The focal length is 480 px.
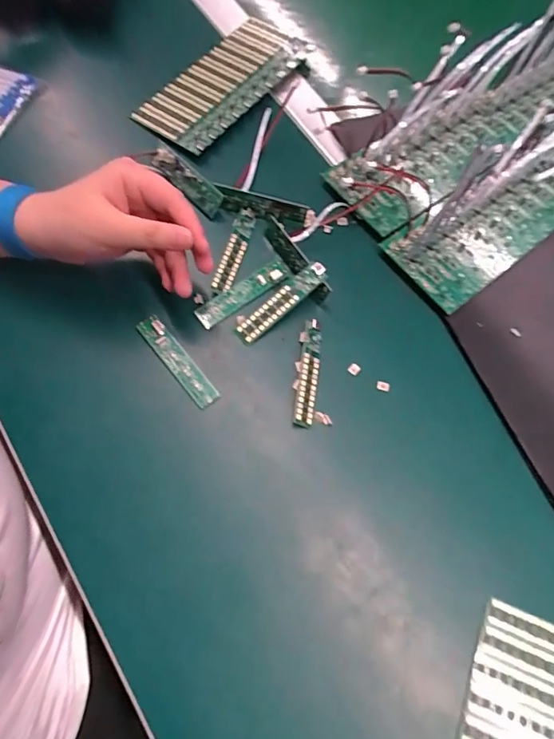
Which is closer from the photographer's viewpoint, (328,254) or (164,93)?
(328,254)

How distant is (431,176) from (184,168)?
23.1 cm

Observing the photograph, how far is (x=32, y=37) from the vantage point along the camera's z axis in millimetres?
522

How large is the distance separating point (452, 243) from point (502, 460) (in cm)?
18.7

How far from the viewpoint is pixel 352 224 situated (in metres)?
0.436

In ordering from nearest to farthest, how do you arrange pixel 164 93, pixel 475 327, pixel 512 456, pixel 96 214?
1. pixel 96 214
2. pixel 512 456
3. pixel 475 327
4. pixel 164 93

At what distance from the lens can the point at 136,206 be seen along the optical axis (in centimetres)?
32.7

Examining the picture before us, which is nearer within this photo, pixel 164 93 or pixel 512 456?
pixel 512 456

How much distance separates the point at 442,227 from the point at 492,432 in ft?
0.582

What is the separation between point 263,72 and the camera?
48.8 cm

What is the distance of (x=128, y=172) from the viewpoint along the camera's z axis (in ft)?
1.047

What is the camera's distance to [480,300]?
1.312 ft

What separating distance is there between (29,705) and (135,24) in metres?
0.619

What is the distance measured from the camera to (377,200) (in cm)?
43.4

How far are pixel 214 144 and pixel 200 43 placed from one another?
0.487 ft

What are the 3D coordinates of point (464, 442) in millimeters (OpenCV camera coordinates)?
(141, 55, 362)

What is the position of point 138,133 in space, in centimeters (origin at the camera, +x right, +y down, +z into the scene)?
(-13.3, -22.7, 46.4)

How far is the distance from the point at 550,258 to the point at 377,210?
15.2 centimetres

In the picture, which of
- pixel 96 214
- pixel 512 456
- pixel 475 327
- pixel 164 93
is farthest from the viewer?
pixel 164 93

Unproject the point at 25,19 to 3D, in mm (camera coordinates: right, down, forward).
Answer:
(-268, -373, 515)

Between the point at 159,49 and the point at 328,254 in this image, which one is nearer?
the point at 328,254

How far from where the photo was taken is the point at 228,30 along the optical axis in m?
0.524

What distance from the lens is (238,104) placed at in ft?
1.539
